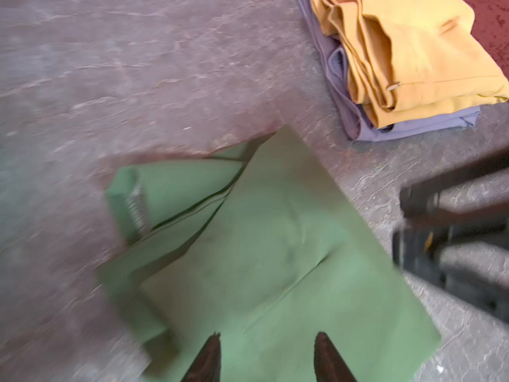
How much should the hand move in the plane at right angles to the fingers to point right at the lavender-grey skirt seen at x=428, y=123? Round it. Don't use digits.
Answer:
right by twenty-one centimetres, then up by four centimetres
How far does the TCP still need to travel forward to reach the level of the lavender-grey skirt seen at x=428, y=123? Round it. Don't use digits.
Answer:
twenty-six centimetres
